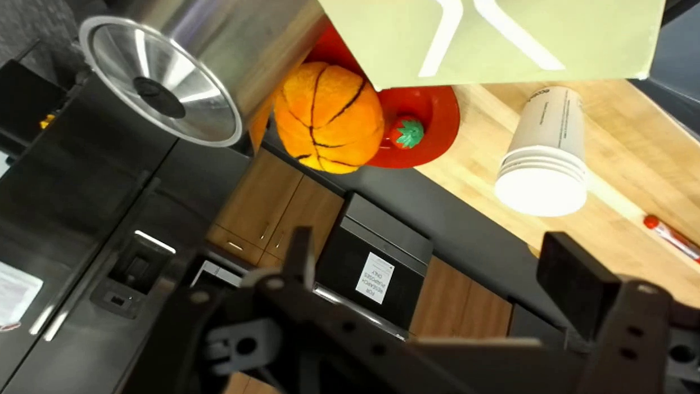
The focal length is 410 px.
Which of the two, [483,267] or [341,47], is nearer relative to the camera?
[341,47]

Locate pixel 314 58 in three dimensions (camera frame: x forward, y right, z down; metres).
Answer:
(0.493, -0.042, -0.166)

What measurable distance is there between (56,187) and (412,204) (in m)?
1.918

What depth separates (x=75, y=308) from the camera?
1.855 m

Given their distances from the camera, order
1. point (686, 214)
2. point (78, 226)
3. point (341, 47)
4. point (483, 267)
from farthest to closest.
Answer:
point (483, 267) > point (78, 226) > point (686, 214) > point (341, 47)

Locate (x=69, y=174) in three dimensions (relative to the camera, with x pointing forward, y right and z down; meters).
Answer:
(2.002, -1.356, -0.110)

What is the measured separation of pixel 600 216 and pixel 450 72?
0.461m

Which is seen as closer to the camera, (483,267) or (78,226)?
(78,226)

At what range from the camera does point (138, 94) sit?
0.962ft

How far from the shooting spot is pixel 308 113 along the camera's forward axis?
464mm

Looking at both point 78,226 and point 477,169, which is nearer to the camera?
point 477,169

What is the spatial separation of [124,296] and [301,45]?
1.986 m

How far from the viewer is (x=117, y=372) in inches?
72.97

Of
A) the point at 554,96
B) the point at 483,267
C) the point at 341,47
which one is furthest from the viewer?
the point at 483,267

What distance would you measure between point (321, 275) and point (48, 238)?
135.6 cm

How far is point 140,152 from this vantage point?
2165 millimetres

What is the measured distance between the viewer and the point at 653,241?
1.971 feet

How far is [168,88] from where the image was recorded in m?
0.266

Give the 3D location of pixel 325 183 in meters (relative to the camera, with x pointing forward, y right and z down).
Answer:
(2.721, -0.159, -0.091)

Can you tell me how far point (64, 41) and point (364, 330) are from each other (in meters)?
3.063

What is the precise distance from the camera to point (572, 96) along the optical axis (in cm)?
41.5

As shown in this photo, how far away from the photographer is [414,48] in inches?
9.71

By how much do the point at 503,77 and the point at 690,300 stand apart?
28.18 inches
